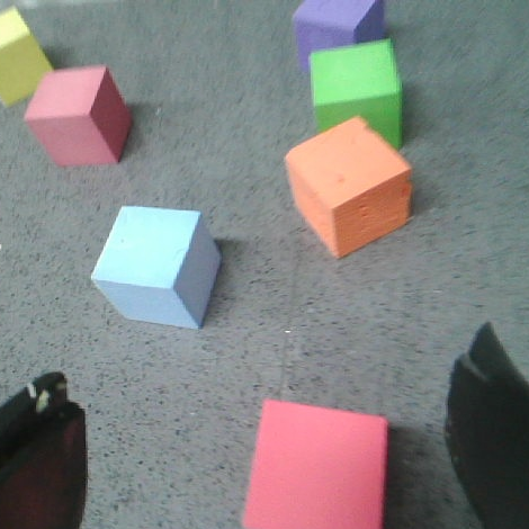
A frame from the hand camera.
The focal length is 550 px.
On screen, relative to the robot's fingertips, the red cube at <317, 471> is lower.
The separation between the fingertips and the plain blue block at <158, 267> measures 25 cm.
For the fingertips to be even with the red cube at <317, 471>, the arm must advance 11 cm.
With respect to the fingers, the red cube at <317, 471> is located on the right.
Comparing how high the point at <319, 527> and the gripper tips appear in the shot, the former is lower.
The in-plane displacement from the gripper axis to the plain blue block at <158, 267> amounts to 6 cm left and 6 cm down.
